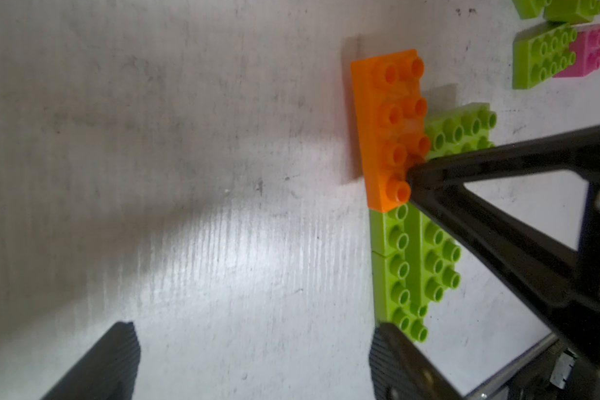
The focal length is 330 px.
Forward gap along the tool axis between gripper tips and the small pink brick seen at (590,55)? about 7.2 in
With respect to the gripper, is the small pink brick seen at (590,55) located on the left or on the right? right
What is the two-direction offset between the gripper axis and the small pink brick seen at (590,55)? 9.8 in right; 1.6 in up
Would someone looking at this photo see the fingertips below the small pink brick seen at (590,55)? yes
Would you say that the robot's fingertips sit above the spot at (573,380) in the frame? yes
